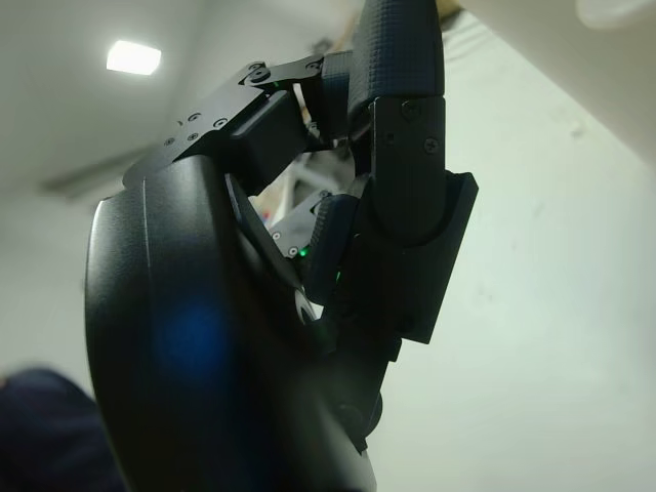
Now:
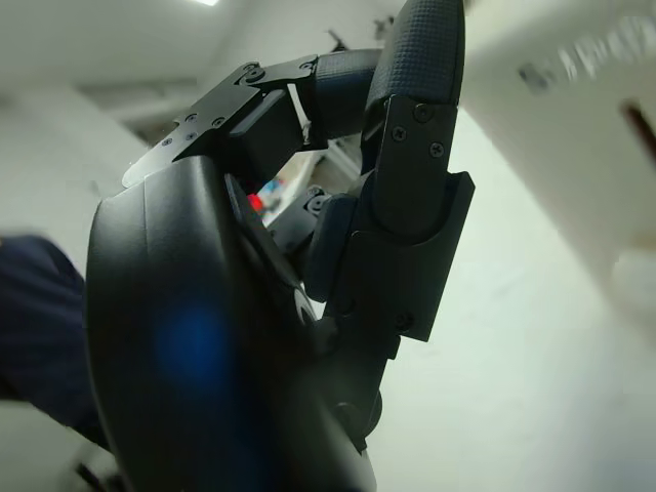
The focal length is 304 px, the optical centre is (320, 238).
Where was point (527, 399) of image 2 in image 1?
[635, 259]
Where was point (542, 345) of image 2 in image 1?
[619, 208]
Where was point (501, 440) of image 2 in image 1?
[635, 307]
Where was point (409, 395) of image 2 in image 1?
[515, 327]
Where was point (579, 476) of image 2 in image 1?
out of view
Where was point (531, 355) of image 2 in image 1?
[614, 222]
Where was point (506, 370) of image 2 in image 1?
[599, 248]
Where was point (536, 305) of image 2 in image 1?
[590, 181]
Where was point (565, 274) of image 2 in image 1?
[599, 142]
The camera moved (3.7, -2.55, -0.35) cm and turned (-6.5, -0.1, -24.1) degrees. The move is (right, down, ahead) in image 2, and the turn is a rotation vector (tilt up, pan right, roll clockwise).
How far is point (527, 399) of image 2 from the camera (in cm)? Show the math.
In image 1: (635, 259)
Lens distortion: too large to triangulate
Depth by eye ≈ 15.6 cm
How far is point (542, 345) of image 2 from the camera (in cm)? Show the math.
In image 1: (619, 208)
Lens distortion: small
Without the rotation = (619, 208) rotated by (6.5, 0.1, 24.1) degrees = (612, 299)
Shift in x = 612 - 542 = 70 px
Pixels from centre = 612 - 320 = 292 px
Depth = (focal length * move right - pixels from centre * move ahead) / shift = (304 * 3.7 - 292 * (-0.35)) / 70 = (1124.8 - (-102.2)) / 70 = 1227 / 70 = 17.5 cm
